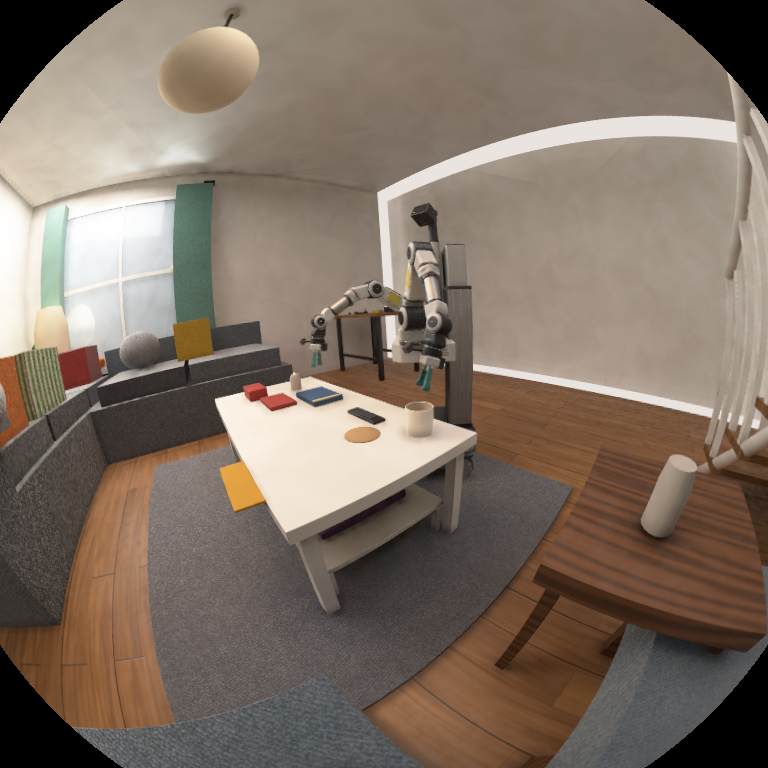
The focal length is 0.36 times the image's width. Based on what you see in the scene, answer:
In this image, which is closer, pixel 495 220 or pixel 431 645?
pixel 431 645

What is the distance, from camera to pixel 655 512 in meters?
0.253

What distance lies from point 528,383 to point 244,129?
409.5cm

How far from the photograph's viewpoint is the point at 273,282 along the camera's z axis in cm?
329.4

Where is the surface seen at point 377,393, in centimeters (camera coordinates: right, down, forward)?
(-6.6, 9.7, 284.7)

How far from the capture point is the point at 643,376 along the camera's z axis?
6.901ft

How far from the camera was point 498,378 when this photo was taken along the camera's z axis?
3.110 metres

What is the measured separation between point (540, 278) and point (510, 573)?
3.225 m

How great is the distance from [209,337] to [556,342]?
375.3 cm

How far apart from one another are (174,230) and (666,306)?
537.7cm

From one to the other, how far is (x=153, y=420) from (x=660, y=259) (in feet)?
15.880

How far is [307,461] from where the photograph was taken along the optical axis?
0.749m

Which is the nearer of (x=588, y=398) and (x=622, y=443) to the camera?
(x=622, y=443)

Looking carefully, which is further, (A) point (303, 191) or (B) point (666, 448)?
(A) point (303, 191)

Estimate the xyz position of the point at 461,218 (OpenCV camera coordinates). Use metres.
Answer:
(1.121, -2.393, 3.455)

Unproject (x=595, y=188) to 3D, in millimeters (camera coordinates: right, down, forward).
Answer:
(2359, -2181, 1934)

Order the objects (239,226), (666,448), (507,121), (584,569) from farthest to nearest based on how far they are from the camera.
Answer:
(239,226) → (507,121) → (666,448) → (584,569)

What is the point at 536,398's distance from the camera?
2.352 meters

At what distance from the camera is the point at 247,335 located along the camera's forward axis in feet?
9.435

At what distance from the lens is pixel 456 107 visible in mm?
1699

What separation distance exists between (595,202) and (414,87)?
7.324 ft

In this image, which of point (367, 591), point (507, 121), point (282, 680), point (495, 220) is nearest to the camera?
point (282, 680)

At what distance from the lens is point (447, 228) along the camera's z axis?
368.9 cm
